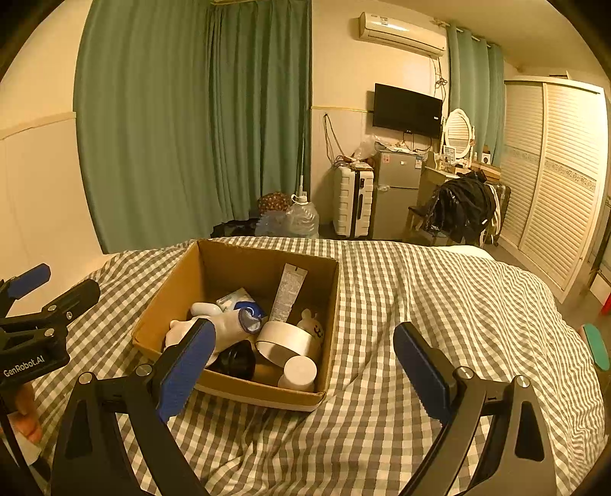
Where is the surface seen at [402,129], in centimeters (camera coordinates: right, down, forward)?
(91.3, -119.0, 184.9)

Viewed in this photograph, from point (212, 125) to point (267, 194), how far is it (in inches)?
34.39

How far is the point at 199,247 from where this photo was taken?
33.2 centimetres

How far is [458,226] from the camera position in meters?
1.172

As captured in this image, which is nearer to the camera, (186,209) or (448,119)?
(186,209)

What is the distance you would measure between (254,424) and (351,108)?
227.1cm

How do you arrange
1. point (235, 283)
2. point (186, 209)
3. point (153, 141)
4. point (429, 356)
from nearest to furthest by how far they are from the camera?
1. point (429, 356)
2. point (235, 283)
3. point (153, 141)
4. point (186, 209)

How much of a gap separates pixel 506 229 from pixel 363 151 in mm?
1869

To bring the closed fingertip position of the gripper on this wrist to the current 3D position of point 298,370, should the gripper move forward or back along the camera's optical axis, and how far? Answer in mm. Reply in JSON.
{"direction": "forward", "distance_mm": 78}

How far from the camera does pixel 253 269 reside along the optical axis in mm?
348

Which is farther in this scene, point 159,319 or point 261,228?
point 261,228

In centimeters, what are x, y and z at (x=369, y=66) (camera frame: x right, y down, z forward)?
(59.1, -175.2, 159.6)

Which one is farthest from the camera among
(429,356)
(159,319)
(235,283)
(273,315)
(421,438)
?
(235,283)

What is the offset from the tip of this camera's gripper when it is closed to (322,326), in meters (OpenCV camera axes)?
(0.024, 0.069, 0.211)

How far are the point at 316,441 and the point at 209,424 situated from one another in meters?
0.138

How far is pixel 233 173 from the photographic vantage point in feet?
6.751

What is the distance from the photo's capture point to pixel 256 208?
227.9 cm

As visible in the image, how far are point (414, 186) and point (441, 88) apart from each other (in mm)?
1228

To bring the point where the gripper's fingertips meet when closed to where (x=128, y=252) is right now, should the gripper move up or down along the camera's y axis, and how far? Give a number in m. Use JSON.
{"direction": "up", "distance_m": 0.043}

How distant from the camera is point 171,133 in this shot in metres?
1.131

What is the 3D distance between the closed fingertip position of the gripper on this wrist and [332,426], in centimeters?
17.3

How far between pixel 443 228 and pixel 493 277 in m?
0.906

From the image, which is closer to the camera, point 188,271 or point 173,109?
point 188,271

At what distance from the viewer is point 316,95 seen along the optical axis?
1.763 m

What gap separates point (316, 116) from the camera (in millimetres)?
1867

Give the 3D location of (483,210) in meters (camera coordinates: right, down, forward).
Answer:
(1.027, -0.262, 1.054)

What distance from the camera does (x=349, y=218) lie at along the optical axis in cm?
192.0
